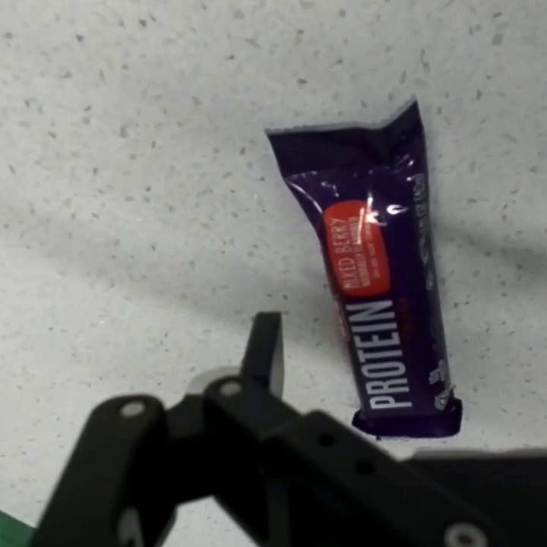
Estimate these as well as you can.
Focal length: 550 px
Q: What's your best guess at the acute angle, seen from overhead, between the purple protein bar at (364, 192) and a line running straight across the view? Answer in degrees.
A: 74 deg
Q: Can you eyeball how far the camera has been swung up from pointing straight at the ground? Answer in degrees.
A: 36 deg
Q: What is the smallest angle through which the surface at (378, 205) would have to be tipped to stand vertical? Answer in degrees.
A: 82 deg
